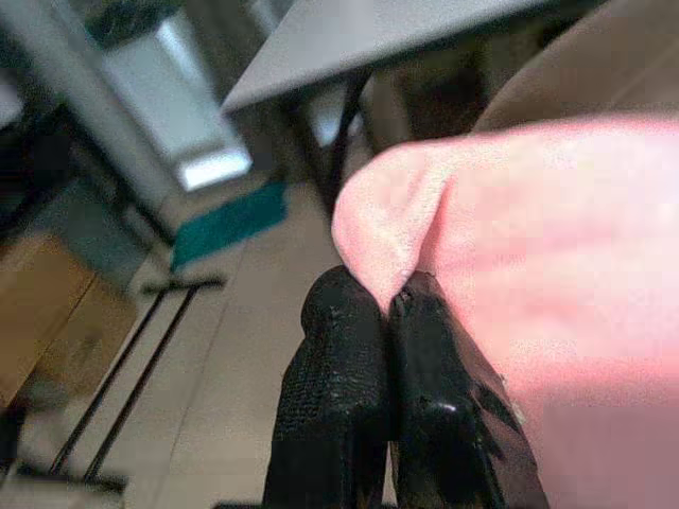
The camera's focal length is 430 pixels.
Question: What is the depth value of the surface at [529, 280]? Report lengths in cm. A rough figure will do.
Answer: 9 centimeters.

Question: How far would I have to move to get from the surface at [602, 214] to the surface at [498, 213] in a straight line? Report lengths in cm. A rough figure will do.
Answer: 2 centimeters.

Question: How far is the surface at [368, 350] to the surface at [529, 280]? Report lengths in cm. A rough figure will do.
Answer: 4 centimeters.

